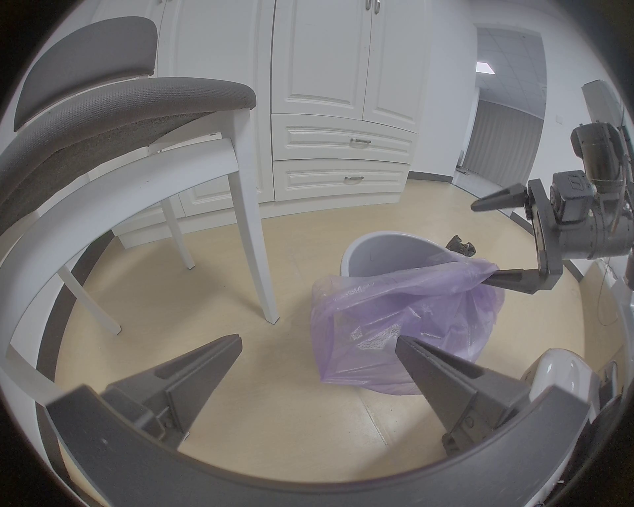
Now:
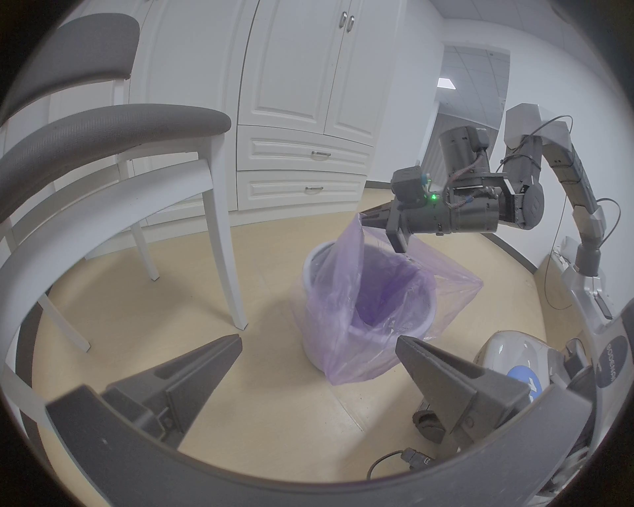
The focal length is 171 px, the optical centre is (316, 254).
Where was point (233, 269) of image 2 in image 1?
[264, 260]
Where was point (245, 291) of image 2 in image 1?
[279, 284]
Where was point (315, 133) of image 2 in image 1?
[353, 120]
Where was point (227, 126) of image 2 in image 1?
[250, 100]
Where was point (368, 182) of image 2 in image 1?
[410, 173]
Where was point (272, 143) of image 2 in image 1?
[308, 131]
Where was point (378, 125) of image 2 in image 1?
[419, 110]
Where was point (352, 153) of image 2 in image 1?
[393, 141]
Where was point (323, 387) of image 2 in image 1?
[352, 393]
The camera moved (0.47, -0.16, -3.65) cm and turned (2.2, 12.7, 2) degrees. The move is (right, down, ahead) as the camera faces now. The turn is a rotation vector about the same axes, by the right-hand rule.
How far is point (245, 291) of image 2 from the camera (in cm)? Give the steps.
In image 1: (279, 284)
Lens distortion: small
Without the rotation = (279, 284) rotated by (-2.2, -12.7, -2) degrees = (237, 296)
Disparity in x = 237 - 245 = -8 px, too small to triangulate
Depth by eye ≈ 49.3 cm
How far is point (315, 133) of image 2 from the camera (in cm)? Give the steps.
In image 1: (353, 120)
Lens distortion: too large to triangulate
Depth by eye ≈ 69.0 cm
